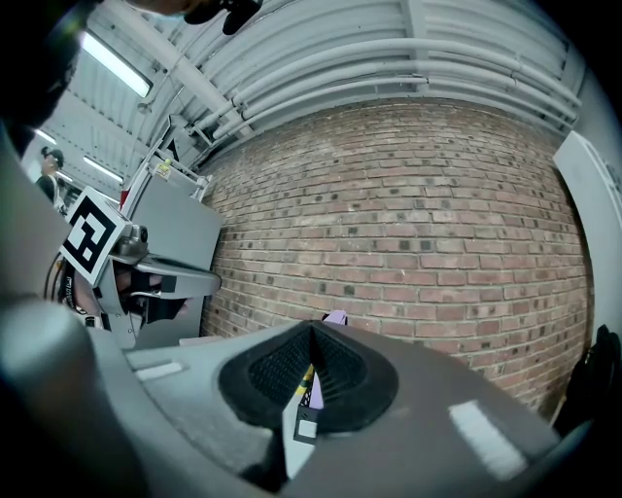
Q1. quick q: the spot at column 264, row 142 farther from cam than the spot at column 272, row 254? Format: JSON
A1. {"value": true}

Q2. quick q: the spot at column 362, row 210 farther from cam than the spot at column 296, row 162? Format: JSON
A2. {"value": false}

Q3. quick q: the spot at column 411, row 238 farther from cam than the spot at column 292, row 295? Format: JSON
A3. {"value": false}

Q4. Depth estimate for the spot at column 368, row 144, please. [centimeters] No need to be exact. Format: JSON
A4. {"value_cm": 69}

